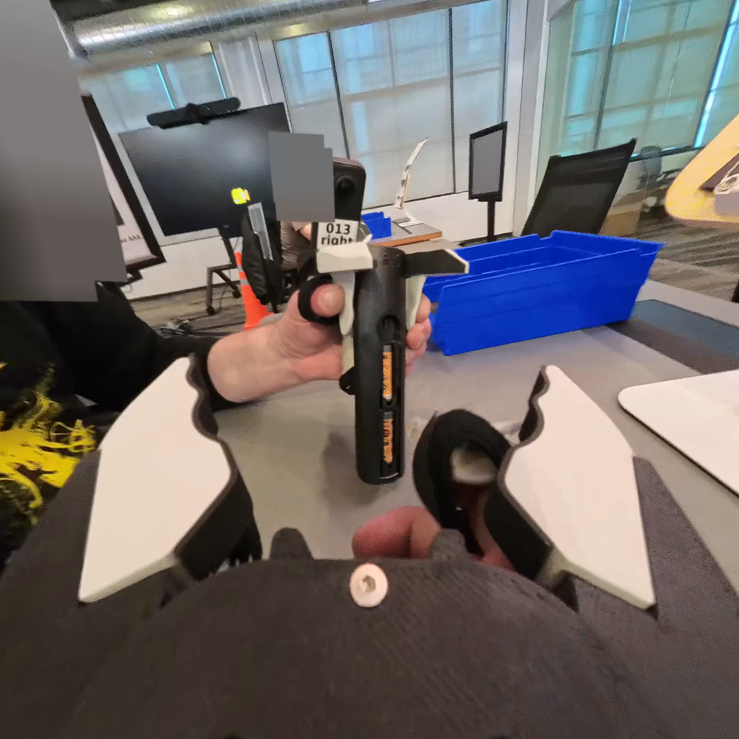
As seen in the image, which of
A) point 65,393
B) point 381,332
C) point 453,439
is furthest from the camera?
point 65,393

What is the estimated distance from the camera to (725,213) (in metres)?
0.221

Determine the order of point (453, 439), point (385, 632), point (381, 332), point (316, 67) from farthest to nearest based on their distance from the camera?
point (316, 67), point (381, 332), point (453, 439), point (385, 632)

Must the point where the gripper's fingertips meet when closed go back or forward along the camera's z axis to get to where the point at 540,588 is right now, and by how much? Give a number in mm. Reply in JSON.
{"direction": "back", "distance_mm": 94}

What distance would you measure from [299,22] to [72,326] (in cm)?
494.3

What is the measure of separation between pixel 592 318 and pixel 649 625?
475mm

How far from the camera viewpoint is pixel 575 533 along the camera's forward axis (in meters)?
0.061

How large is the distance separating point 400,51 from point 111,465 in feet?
18.790

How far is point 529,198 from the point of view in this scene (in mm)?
4609

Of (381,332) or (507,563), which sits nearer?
(507,563)

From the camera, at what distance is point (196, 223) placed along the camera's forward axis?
138.41 inches

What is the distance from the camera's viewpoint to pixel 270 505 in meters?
0.258

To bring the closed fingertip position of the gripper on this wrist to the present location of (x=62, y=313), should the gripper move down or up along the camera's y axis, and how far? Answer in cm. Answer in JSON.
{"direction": "up", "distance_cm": 5.0}

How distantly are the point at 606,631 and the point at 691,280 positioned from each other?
353.6 cm

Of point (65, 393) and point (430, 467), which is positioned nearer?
point (430, 467)

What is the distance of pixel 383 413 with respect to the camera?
198 mm

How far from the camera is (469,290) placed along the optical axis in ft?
1.244

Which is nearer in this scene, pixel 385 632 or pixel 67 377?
pixel 385 632

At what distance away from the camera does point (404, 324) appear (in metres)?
0.214

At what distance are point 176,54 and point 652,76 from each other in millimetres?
6051

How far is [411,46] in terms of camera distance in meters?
3.996

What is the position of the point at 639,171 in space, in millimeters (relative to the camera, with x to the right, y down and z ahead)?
(3840, -2807, 4403)

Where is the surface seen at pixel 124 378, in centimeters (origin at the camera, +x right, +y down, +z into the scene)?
(-29.0, 1.1, 36.7)

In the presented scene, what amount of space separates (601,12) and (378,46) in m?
2.705

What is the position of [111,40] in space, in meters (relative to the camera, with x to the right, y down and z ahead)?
(-2.695, -3.431, 3.238)

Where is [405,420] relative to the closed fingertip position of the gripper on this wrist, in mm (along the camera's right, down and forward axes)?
(38, 63, 183)

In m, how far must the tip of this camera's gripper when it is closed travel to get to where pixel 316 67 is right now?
5.543
